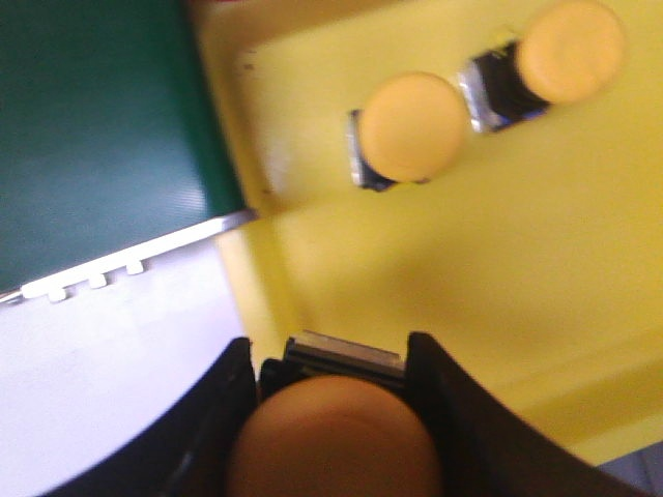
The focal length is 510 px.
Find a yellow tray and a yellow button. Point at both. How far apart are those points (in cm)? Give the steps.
Yellow tray: at (523, 258), depth ≈ 25.8 cm
Yellow button: at (412, 121), depth ≈ 17.5 cm
Difference in the image plane ≈ 8.6 cm
Depth difference = 25.8 - 17.5 = 8.3 cm
Total distance = √(difference in the image plane² + depth difference²) = √(8.6² + 8.3²) = 12.0 cm
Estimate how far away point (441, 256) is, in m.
0.256
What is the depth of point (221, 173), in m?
0.184
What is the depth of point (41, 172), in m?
0.180
